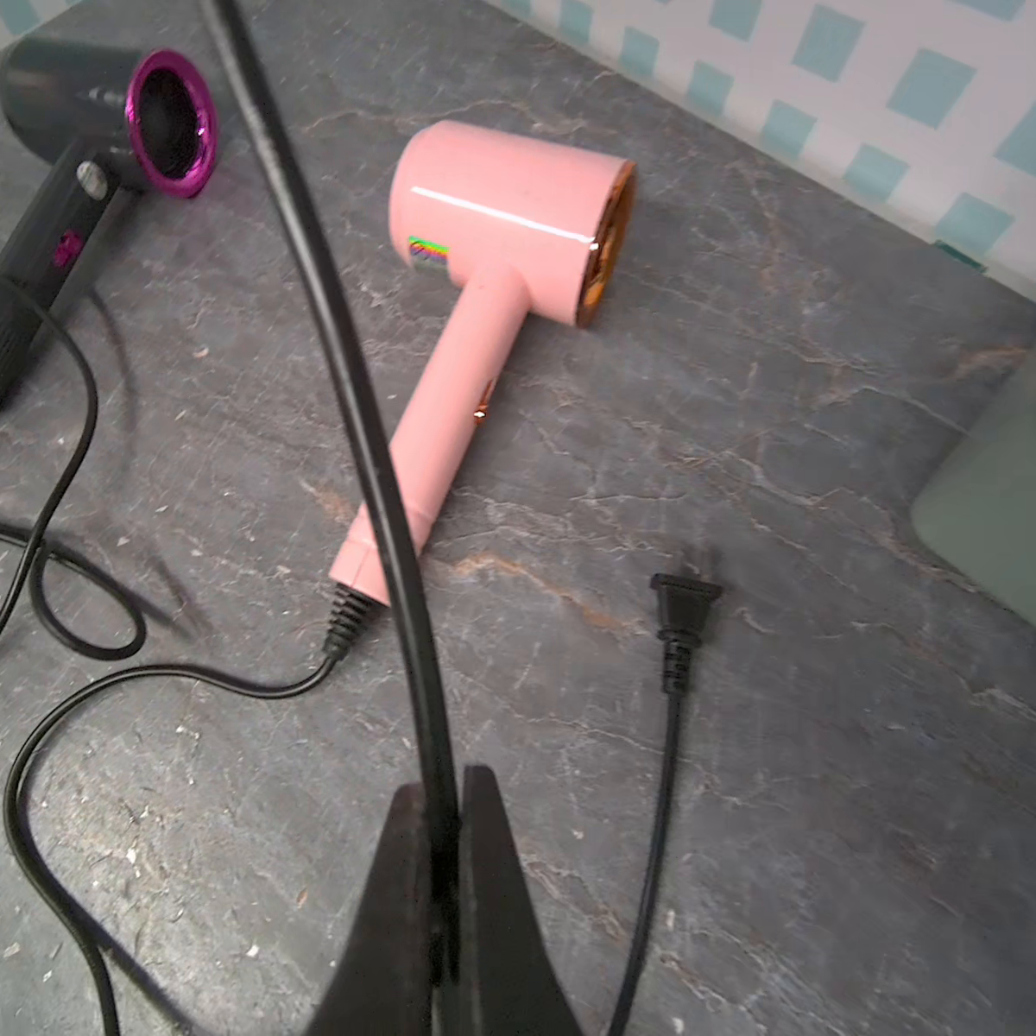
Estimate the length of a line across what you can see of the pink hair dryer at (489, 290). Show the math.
Physical span ≈ 17.2 cm
Edges: (440, 506), (525, 138)
Span in the image = √((525 − 440)² + (506 − 138)²) = 378 px
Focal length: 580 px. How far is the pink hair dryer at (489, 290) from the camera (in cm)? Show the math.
Depth = focal length × physical span ÷ span in the image = 580 × 17.2 ÷ 378 = 26.4 cm
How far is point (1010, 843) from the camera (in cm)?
21.6
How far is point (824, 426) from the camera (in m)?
0.286
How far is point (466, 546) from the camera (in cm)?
28.2
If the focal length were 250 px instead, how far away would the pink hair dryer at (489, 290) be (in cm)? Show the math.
Depth = focal length × physical span ÷ span in the image = 250 × 17.2 ÷ 378 = 11.4 cm
